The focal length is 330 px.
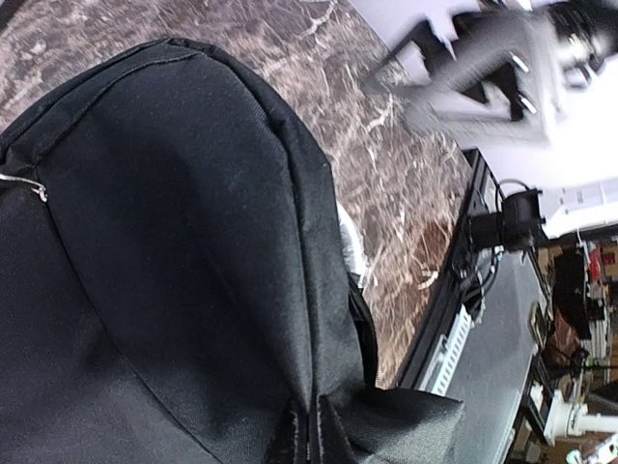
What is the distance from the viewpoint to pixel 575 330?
2.53 m

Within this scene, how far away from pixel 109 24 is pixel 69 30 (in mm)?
42

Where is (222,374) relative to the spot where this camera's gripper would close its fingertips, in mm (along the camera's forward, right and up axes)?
(95, -50, -33)

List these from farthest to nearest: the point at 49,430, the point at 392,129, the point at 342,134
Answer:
the point at 392,129 → the point at 342,134 → the point at 49,430

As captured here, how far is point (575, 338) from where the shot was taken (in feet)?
8.31

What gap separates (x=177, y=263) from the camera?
196 mm

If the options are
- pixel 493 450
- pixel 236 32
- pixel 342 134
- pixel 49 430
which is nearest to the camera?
pixel 49 430

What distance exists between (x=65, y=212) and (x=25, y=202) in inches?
1.25

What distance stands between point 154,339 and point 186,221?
78 millimetres

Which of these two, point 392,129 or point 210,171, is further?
point 392,129

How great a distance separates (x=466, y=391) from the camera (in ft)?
1.54

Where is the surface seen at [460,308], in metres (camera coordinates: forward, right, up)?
(0.483, 0.257, -0.122)

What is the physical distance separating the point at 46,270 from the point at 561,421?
1201 mm

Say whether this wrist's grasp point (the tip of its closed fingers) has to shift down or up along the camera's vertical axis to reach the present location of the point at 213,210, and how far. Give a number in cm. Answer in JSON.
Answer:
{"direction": "up", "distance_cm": 6.7}

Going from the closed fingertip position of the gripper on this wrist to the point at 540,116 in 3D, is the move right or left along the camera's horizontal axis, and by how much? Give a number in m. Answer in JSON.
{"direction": "right", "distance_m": 0.111}

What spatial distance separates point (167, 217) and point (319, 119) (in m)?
0.24

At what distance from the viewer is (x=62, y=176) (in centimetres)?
18.8

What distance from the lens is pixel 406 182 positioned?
0.45m

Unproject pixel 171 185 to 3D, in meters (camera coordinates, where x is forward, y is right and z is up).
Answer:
(0.194, -0.080, 0.030)

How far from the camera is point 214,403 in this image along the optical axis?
0.602ft

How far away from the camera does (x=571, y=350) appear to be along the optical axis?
249.7 centimetres

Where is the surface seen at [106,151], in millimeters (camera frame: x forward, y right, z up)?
(195, -132, 56)

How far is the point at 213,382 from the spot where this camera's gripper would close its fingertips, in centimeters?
11.6

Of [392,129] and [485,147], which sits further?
[485,147]

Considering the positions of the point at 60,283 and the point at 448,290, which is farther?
the point at 448,290

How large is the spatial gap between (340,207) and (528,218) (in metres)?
0.29

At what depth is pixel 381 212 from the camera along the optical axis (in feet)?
1.34
